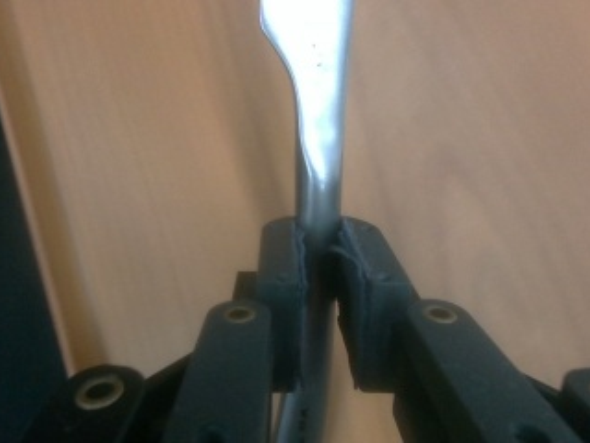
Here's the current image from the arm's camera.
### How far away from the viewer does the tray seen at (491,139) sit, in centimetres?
roughly 14.5 cm

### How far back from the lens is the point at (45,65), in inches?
roughly 6.1 in

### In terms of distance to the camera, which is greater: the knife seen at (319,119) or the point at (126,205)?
the point at (126,205)

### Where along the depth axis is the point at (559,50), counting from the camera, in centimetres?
roughly 14.7 cm

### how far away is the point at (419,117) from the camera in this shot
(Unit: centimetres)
roughly 14.7 cm

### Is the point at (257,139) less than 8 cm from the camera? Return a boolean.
false

